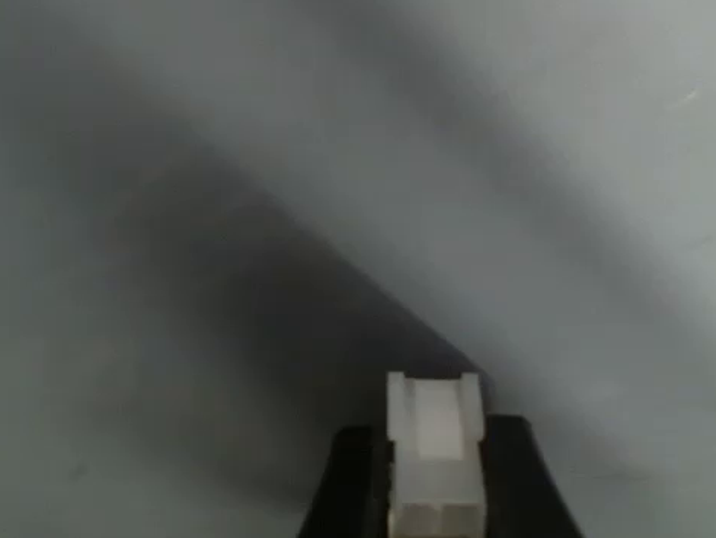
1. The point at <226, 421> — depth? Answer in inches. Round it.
Somewhere near 5 in.
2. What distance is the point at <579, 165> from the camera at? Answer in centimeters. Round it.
About 12 cm.
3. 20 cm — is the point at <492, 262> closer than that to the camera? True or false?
True
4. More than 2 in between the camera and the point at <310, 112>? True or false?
True
